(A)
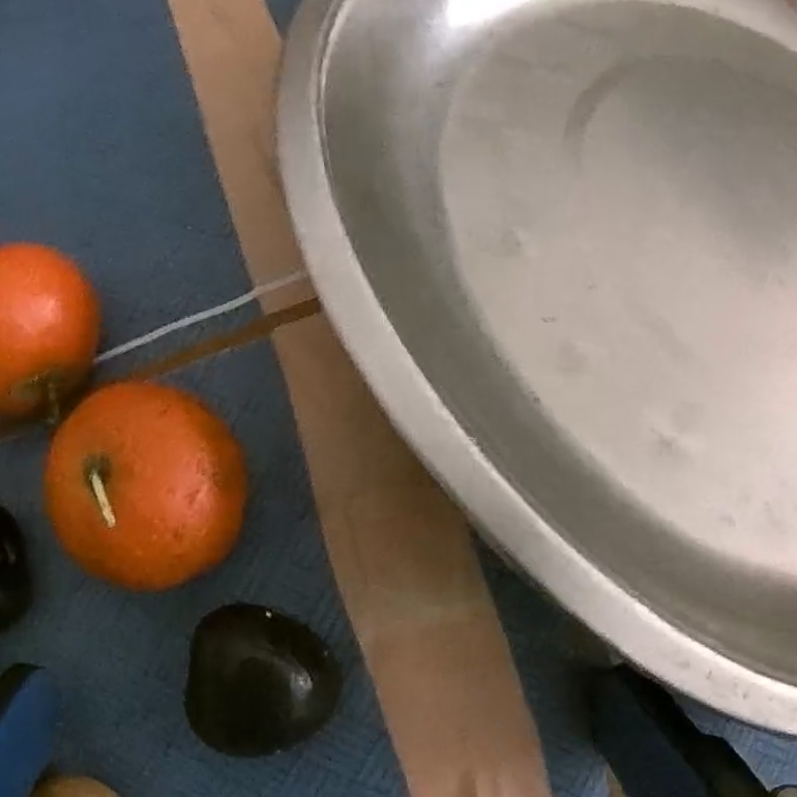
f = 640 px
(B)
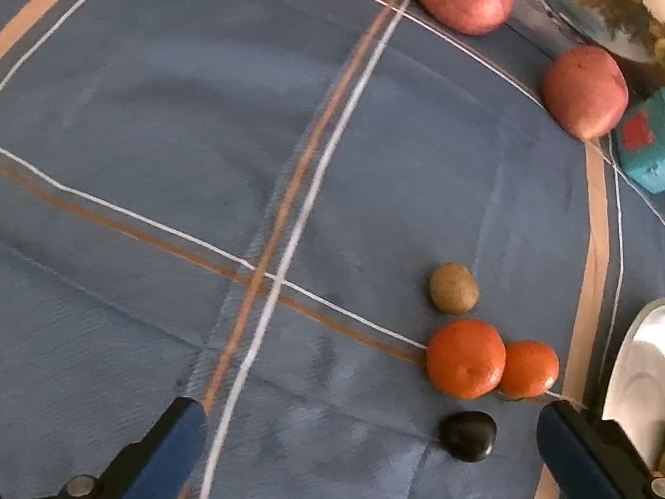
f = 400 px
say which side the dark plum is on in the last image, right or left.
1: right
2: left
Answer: 1
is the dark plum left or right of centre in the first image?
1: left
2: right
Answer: 1
